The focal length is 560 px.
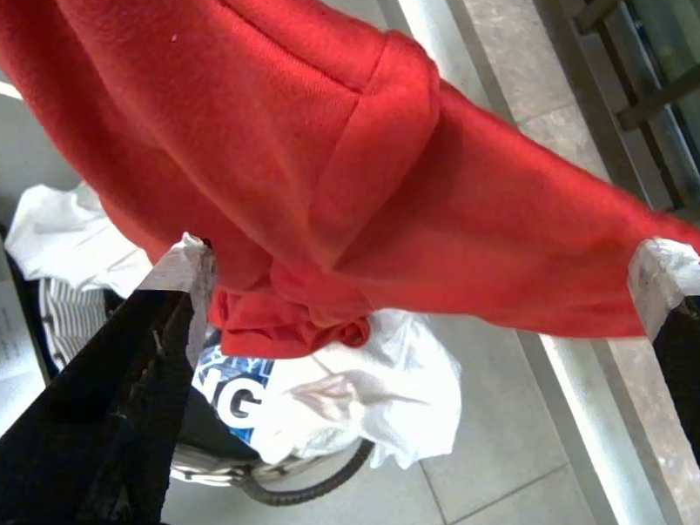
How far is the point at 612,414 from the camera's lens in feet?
2.578

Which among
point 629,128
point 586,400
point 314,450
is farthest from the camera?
point 586,400

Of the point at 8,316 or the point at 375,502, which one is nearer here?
the point at 8,316

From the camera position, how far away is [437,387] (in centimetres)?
55.1

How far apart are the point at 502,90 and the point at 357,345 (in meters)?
0.394

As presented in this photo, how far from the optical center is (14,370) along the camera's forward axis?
24.18 inches

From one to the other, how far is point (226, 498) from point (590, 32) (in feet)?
2.707

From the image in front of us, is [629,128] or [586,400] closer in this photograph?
[629,128]

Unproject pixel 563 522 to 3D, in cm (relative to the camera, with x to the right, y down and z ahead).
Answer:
(36.4, 44.1, 91.8)

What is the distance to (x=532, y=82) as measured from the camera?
0.720 metres

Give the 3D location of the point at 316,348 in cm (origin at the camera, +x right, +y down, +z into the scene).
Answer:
(-3.0, 8.3, 54.3)

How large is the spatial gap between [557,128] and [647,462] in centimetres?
44.5

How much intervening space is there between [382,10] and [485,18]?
336 millimetres

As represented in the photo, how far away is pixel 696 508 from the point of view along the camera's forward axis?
0.665 m

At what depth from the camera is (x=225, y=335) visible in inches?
19.97

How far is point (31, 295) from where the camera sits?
631mm

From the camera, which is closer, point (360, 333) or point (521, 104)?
point (360, 333)

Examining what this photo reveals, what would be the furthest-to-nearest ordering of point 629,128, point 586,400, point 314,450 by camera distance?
point 586,400, point 629,128, point 314,450

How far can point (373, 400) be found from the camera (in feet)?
1.760

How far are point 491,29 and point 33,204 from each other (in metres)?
0.571

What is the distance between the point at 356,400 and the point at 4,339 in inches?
15.35

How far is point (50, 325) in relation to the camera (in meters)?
0.559

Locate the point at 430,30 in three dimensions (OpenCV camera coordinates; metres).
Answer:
(0.133, -0.375, 0.907)
